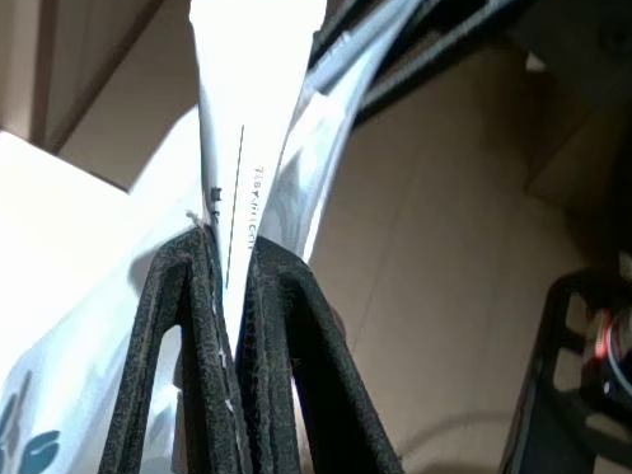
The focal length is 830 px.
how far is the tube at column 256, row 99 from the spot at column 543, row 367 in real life 48.6 centimeters
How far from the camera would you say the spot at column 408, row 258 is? 146.4 centimeters
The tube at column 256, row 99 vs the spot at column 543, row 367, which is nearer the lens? the tube at column 256, row 99
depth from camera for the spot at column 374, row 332 134.7 centimeters
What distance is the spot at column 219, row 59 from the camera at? 11.8 centimeters
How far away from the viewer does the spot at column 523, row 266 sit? 155.9 centimeters
